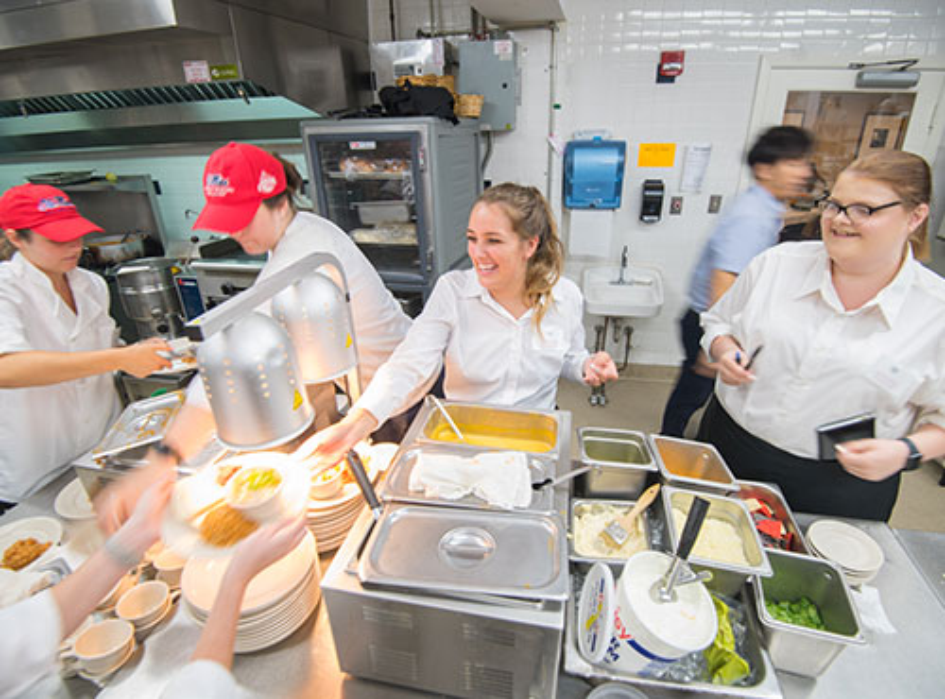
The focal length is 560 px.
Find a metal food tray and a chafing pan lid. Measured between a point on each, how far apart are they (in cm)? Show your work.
Metal food tray: pixel (469, 501), depth ≈ 100.0 cm
Chafing pan lid: pixel (467, 552), depth ≈ 91.3 cm
Gap across the image ≈ 5.9 cm
Depth gap = 100.0 - 91.3 = 8.7 cm
Distance = √(gap across the image² + depth gap²) = √(5.9² + 8.7²) = 10.5 cm
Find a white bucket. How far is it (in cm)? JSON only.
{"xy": [656, 618], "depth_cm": 82.5}
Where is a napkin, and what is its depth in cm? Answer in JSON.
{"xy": [475, 477], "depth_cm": 104.0}
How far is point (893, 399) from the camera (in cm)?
124.4
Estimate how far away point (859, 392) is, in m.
1.272
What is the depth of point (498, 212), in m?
1.416
